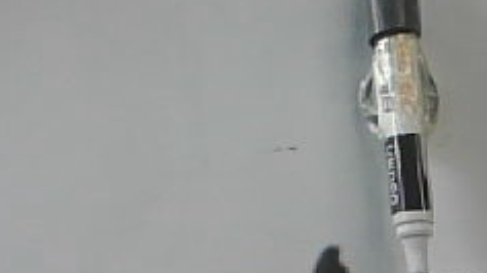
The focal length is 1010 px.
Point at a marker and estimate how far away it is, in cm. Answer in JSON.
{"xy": [395, 115], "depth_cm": 36.3}
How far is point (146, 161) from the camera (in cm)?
38.9
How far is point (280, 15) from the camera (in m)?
0.401
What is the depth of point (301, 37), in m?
0.399
